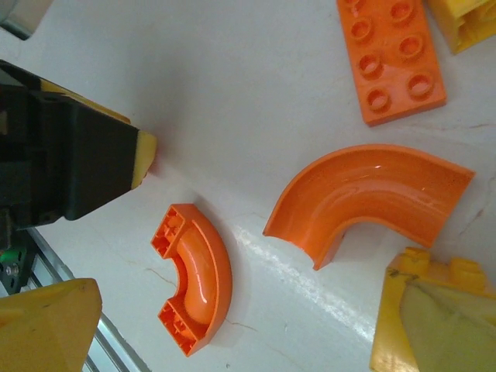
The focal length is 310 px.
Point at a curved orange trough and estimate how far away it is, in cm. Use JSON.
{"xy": [372, 198], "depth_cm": 12.8}
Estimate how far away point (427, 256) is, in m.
0.114
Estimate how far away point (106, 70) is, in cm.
25.5
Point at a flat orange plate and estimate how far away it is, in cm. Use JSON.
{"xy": [391, 58], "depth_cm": 12.6}
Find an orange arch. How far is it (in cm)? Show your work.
Position in the image: (194, 275)
Edge pixels: (186, 204), (200, 347)
Size in the image = √((200 − 186)² + (347 − 204)²) = 144 px
Physical size ≈ 8.5 cm
Depth = focal length × physical size / size in the image = 310 × 8.5 / 144 = 18.3 cm
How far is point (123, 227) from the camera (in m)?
0.238
